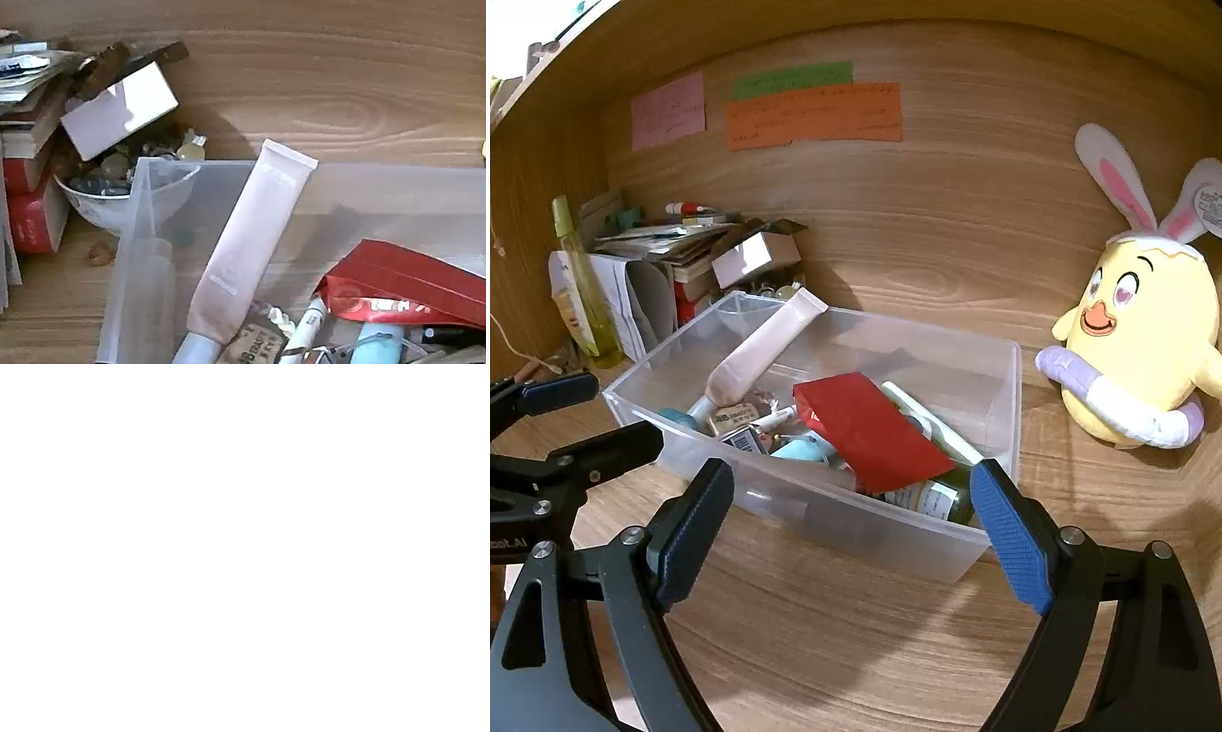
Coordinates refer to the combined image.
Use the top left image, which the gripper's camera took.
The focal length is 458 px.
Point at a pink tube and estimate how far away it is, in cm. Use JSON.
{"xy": [250, 242], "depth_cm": 23.7}
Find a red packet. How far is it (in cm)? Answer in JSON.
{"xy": [432, 290], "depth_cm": 23.1}
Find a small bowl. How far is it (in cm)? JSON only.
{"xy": [112, 204], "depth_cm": 26.9}
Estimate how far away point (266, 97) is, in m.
0.358
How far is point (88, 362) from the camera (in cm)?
22.7
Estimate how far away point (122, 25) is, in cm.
29.6
